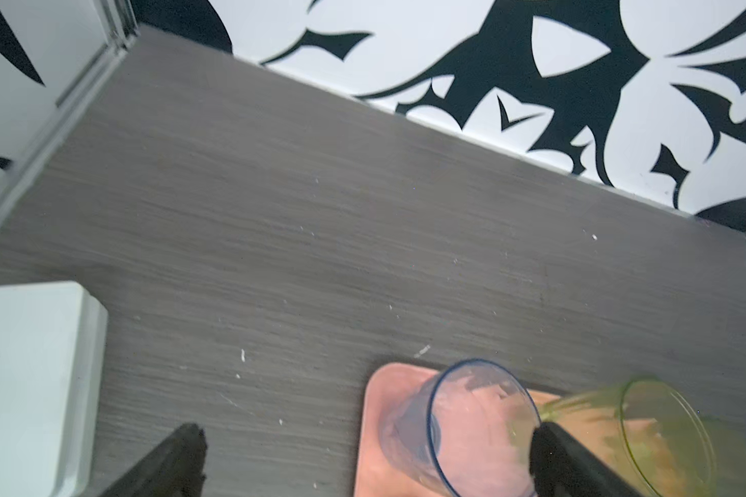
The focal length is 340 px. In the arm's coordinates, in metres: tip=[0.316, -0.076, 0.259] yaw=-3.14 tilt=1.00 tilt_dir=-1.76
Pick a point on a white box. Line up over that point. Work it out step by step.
White box: pixel (12, 402)
Spot straight below the gripper: (283, 451)
Error right in the image ≈ -0.184 m
Error up in the image ≈ 0.028 m
Image right, in the arm's axes = (cos(yaw), sin(yaw)) = (cos(-3.14), sin(-3.14)) = (-1.000, -0.002)
Image up, in the arm's axes = (-sin(yaw), cos(yaw)) = (0.002, -1.000)
Move = error right × image right + error up × image up = -0.184 × (-1.000, -0.002) + 0.028 × (0.002, -1.000) = (0.184, -0.028) m
Target = tip + move = (0.316, -0.076) + (0.184, -0.028) = (0.500, -0.104) m
Length of the move = √(0.184² + (-0.028)²) = 0.186 m
Lined up to begin with (within 0.02 m)? 0.186 ≥ 0.02, so no
